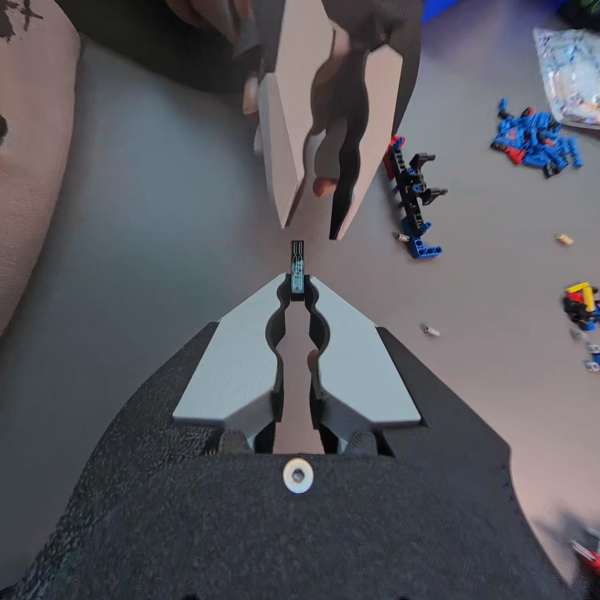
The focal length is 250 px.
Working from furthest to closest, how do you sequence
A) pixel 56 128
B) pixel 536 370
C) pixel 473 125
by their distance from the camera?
pixel 473 125 → pixel 536 370 → pixel 56 128

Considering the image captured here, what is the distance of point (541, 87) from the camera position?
0.303m

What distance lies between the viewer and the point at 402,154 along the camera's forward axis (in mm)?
240

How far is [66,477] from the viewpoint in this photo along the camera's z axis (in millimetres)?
140

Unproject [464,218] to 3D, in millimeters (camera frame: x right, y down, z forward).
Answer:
(152, -76, 233)

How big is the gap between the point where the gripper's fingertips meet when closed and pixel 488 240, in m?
0.195

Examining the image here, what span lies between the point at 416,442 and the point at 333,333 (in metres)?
0.041

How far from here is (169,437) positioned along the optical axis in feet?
0.195

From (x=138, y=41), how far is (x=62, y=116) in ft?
0.321

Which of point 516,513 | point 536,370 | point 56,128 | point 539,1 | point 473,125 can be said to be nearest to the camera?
point 516,513

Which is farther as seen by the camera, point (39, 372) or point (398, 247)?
point (398, 247)

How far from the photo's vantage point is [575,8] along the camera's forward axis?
333 mm

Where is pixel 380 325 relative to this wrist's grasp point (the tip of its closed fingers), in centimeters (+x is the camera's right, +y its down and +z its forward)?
(6.2, 3.4, 4.1)

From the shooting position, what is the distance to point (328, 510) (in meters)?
0.045

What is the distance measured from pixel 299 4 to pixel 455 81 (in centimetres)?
27.0

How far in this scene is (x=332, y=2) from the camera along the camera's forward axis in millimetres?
122

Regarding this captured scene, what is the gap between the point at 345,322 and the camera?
3.80 inches

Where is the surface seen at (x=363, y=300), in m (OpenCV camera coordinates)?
(0.050, 0.000, 0.196)

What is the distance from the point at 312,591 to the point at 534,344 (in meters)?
0.263

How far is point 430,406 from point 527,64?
0.467 metres

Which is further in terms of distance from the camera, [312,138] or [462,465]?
[312,138]

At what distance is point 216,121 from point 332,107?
4.29 inches

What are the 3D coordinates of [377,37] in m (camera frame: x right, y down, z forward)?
(0.040, -0.133, 0.128)

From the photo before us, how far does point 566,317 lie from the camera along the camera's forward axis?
0.224 m

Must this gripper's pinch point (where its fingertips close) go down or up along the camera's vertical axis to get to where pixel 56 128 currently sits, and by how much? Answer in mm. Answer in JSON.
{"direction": "up", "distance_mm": 99}

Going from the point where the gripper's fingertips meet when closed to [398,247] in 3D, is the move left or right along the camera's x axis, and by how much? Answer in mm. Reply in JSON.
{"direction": "right", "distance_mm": 84}
